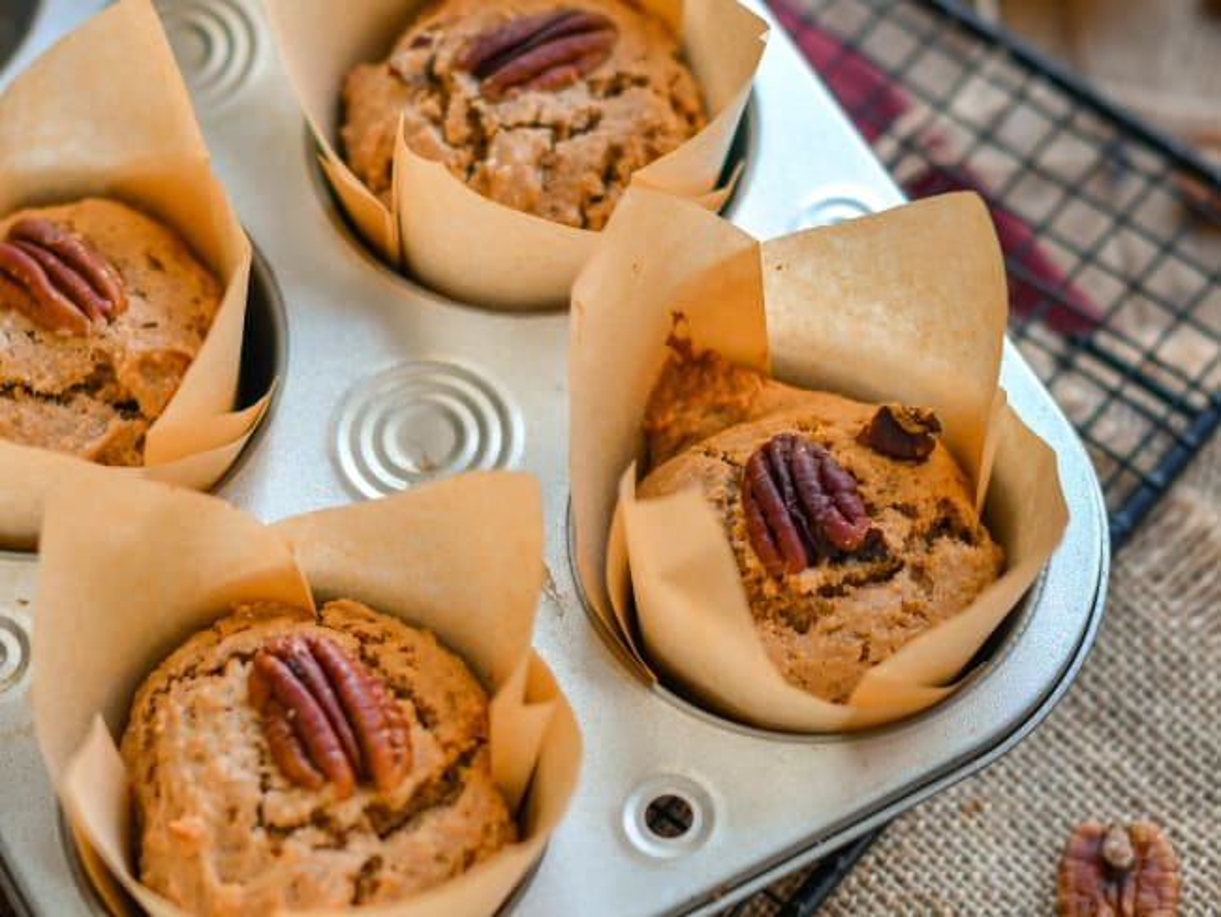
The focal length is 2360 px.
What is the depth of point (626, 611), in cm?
35.5
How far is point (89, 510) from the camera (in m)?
0.325
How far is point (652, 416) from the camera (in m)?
0.367
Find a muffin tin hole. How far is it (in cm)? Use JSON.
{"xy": [419, 286], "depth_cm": 39.1}
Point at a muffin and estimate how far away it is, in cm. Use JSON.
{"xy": [301, 773], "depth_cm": 32.3}
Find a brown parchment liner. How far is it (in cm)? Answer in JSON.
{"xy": [810, 337], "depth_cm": 37.1}
